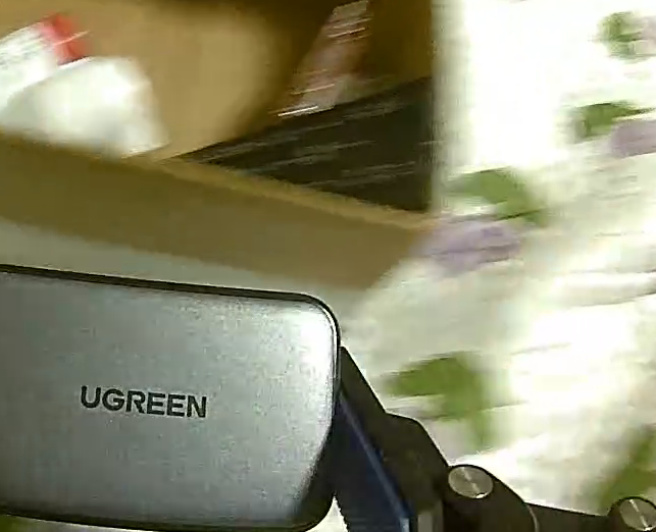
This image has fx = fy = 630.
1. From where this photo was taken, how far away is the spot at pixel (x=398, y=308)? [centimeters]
25.6cm
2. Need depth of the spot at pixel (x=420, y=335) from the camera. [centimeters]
24.1cm
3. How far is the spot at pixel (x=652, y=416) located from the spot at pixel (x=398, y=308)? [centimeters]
11.4cm
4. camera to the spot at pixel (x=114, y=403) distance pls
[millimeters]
91mm
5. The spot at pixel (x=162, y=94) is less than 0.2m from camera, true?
No
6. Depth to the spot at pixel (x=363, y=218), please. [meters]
0.159m
